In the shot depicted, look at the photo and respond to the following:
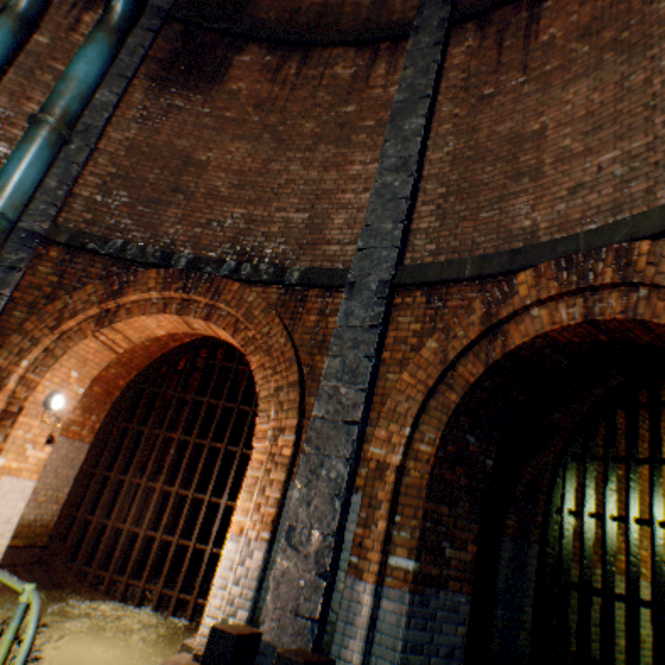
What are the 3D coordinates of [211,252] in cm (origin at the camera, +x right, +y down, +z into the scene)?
(-184, -128, 840)

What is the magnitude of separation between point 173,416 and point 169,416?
9cm

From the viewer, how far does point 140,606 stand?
377 inches

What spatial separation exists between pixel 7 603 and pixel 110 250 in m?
4.91

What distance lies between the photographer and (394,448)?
19.5ft

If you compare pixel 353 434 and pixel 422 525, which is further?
pixel 353 434

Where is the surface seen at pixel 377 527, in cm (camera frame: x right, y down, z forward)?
(48, 192, 575)

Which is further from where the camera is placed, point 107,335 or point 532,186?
point 107,335

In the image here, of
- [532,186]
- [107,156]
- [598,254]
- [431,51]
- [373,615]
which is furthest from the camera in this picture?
[107,156]

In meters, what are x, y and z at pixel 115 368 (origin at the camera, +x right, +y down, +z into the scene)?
(-3.86, 0.57, 10.20)

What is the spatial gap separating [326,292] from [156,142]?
170 inches

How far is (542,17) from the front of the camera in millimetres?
7132

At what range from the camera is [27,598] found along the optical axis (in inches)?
116

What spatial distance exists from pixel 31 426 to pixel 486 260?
6.52 m

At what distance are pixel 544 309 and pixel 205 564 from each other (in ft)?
23.0

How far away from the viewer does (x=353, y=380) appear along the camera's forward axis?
6529 millimetres

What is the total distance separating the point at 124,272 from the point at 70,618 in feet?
16.1

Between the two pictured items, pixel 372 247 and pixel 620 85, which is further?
pixel 372 247

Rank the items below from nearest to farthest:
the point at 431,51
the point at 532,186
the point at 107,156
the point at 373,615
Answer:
the point at 373,615, the point at 532,186, the point at 431,51, the point at 107,156

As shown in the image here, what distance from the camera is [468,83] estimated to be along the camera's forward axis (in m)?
7.69

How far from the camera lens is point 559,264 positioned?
527cm

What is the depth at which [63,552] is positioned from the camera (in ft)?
32.5

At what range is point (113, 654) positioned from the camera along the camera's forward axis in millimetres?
7696
